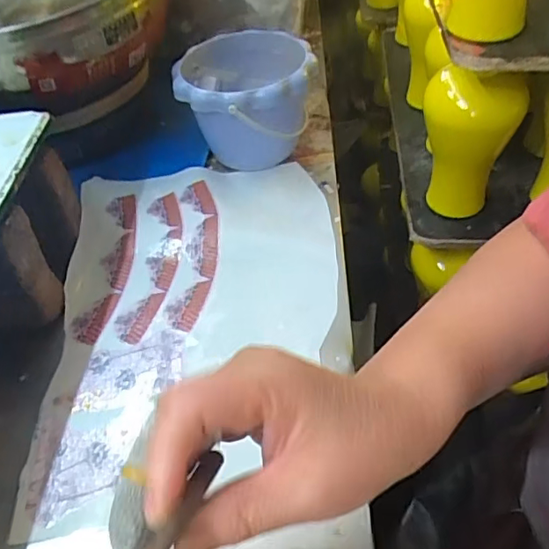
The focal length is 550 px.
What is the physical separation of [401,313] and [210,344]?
0.78m

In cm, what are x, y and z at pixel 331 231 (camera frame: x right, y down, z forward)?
(6.0, -4.5, 57.7)

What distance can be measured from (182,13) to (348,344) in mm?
607

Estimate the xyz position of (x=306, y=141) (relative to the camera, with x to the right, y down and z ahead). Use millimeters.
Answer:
(41, -170, 703)

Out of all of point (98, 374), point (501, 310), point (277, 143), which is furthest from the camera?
point (277, 143)

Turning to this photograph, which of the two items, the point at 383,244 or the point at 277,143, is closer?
the point at 277,143

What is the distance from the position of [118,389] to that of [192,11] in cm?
60.5

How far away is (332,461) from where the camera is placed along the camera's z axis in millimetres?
221

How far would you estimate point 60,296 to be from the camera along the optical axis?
20.43 inches

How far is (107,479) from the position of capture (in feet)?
1.33

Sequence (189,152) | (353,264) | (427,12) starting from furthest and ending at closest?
(353,264)
(427,12)
(189,152)

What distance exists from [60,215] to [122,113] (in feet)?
0.71

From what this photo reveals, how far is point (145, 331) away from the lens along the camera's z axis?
1.654ft

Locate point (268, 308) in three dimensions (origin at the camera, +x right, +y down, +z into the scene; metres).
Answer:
(-0.005, 0.032, 0.518)

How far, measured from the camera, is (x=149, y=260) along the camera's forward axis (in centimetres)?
57.0

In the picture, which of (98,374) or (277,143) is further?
(277,143)

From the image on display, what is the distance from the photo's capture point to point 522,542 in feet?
1.25

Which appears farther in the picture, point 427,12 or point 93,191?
point 427,12

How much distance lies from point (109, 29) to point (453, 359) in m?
0.48

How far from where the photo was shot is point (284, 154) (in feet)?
2.11

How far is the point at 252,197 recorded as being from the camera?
63.4 cm

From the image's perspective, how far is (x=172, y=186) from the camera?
0.64m

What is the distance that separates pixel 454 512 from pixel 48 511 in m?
0.29
